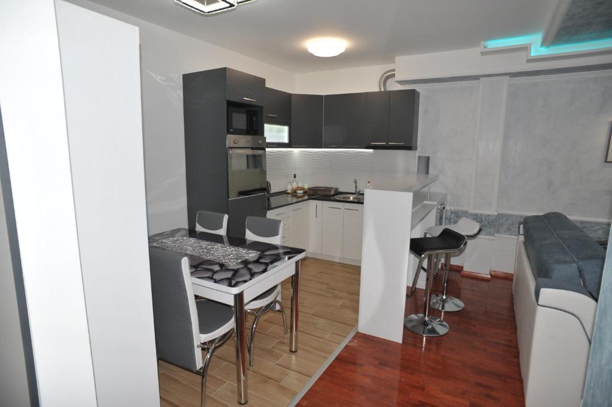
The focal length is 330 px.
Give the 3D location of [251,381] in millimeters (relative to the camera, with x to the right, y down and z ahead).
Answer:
(-391, 1287, 2416)

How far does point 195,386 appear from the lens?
237cm

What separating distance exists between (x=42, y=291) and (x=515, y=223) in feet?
16.4

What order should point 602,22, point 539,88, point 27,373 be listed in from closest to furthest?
point 27,373
point 602,22
point 539,88

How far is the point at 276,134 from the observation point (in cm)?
470

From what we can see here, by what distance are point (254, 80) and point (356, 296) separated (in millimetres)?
2737

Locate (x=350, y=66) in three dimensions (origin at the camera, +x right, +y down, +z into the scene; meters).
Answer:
(0.68, -2.08, 5.07)

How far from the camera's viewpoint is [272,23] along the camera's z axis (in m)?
3.29

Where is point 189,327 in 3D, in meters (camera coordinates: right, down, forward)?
(-0.67, 0.71, 1.91)

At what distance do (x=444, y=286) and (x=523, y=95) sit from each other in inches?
105

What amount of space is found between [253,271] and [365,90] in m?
3.84

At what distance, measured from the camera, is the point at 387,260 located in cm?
293

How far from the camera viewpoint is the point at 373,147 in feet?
15.7

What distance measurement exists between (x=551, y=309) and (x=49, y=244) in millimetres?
2632

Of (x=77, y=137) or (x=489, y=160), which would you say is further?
(x=489, y=160)

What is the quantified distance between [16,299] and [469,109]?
4.89 metres

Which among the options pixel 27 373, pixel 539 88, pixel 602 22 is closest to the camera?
pixel 27 373

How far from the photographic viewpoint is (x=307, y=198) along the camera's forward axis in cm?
497

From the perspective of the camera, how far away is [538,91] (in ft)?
13.7

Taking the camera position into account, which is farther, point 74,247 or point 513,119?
point 513,119

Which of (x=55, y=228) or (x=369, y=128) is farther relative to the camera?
(x=369, y=128)

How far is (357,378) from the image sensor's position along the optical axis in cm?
250

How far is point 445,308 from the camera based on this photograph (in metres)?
3.57
